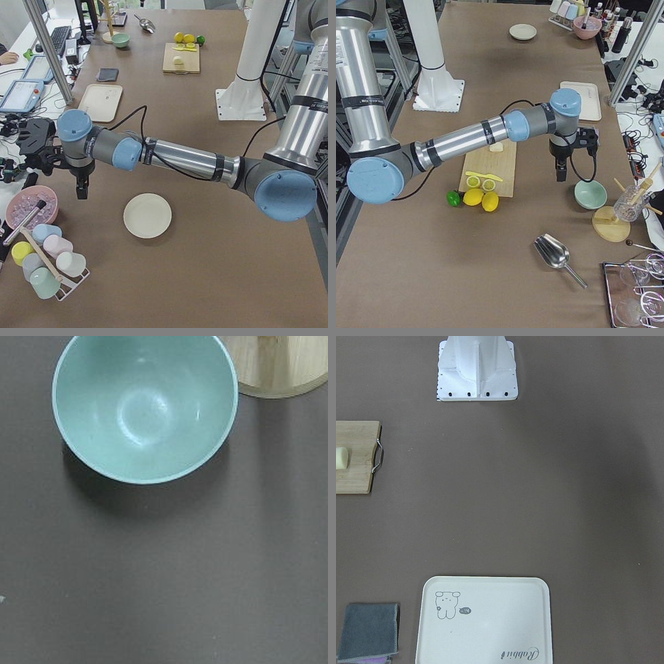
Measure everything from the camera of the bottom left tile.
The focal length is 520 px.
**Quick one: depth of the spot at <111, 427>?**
412 mm.

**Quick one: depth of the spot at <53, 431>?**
429 mm.

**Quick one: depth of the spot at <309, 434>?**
422 mm.

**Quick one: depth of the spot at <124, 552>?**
417 mm.

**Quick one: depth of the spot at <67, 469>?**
425 mm.

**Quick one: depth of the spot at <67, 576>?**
417 mm.

